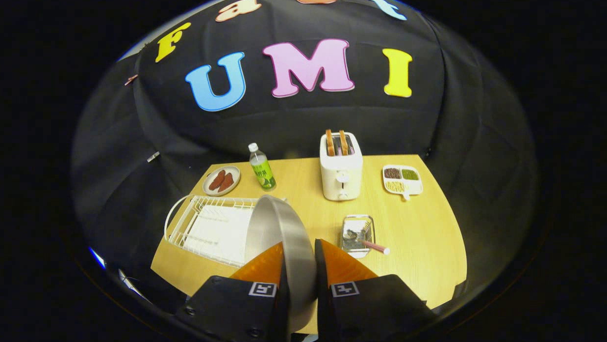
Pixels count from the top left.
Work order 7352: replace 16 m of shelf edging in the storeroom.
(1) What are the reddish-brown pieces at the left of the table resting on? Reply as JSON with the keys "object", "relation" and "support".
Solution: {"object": "reddish-brown pieces", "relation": "on", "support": "round white plate"}
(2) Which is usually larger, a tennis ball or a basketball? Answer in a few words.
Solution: A basketball
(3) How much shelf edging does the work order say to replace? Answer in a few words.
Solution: 16 m
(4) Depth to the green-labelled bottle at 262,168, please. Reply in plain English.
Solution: Along the camera's viewing axis, the green-labelled bottle at 262,168 is 529 mm out.
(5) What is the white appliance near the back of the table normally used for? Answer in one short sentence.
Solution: It is used for toasting slices of bread.
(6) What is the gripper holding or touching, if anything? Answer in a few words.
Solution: A large, pale, curved dish-like object
